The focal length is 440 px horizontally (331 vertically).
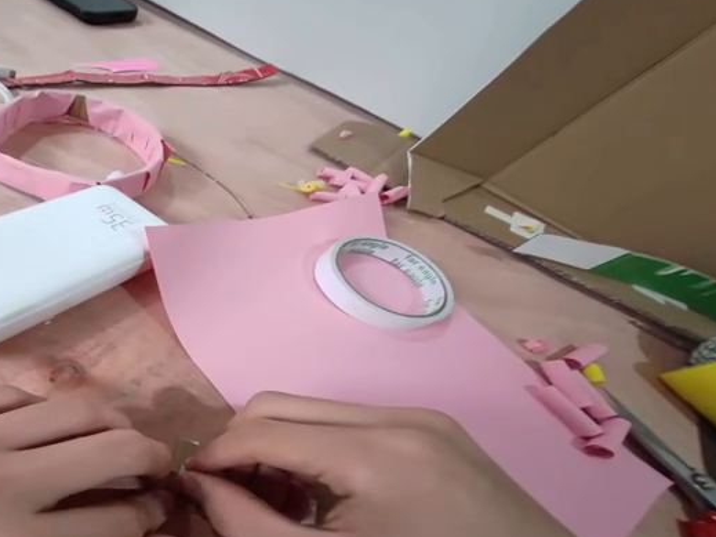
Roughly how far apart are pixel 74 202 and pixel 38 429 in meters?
0.163

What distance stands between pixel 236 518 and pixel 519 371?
0.856 ft

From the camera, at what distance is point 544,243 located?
1.493 feet

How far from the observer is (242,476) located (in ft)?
0.538

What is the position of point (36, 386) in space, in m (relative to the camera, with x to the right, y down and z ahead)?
(-0.126, 0.062, 0.147)

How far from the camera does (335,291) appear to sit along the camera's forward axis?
30.4 centimetres

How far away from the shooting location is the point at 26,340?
16.1 cm

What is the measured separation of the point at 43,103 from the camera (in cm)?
27.2

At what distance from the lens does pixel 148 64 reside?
42.1 cm

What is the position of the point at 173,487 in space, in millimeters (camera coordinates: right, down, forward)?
(-63, 116, 152)

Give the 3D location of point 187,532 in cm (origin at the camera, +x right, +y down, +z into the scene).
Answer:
(-5.3, 13.2, 14.0)

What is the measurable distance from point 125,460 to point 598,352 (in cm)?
36.9

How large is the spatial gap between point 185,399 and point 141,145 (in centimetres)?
24.2

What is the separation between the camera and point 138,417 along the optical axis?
0.168m

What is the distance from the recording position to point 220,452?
0.474 ft

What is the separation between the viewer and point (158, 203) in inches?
11.24
